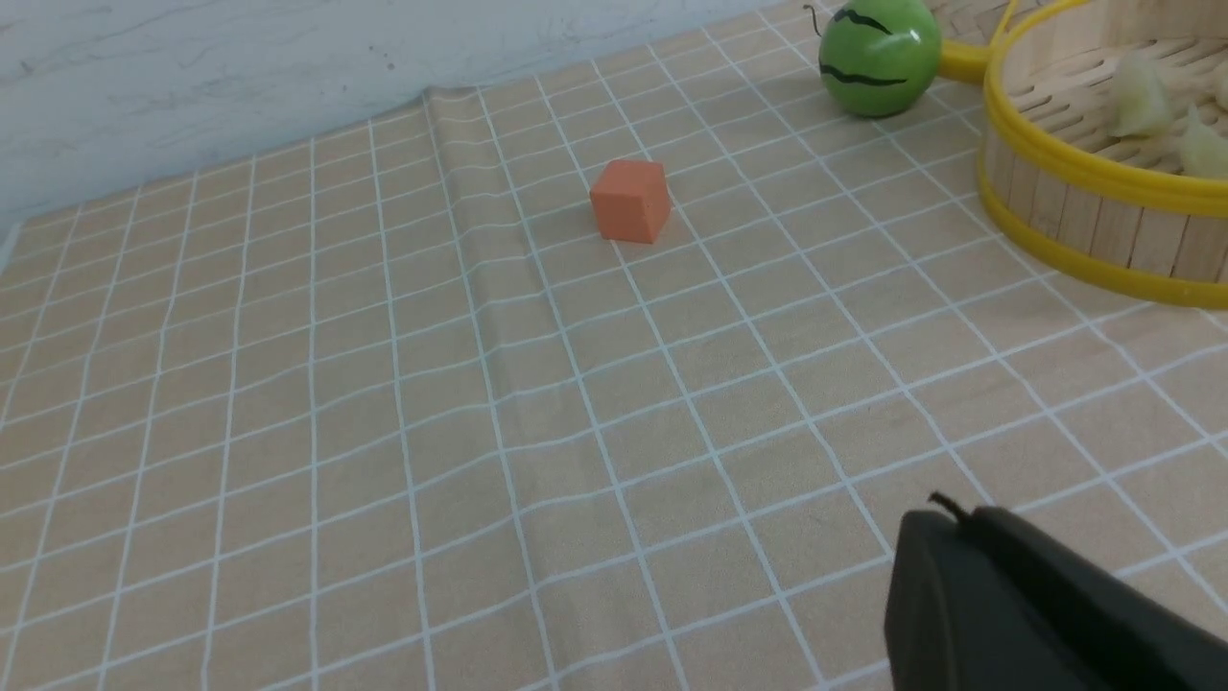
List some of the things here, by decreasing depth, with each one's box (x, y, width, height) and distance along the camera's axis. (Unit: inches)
- orange block: [590, 160, 82, 84]; 20.1 in
- pale green object: [1109, 51, 66, 86]; 18.0 in
- yellow rimmed basket: [933, 0, 295, 309]; 16.1 in

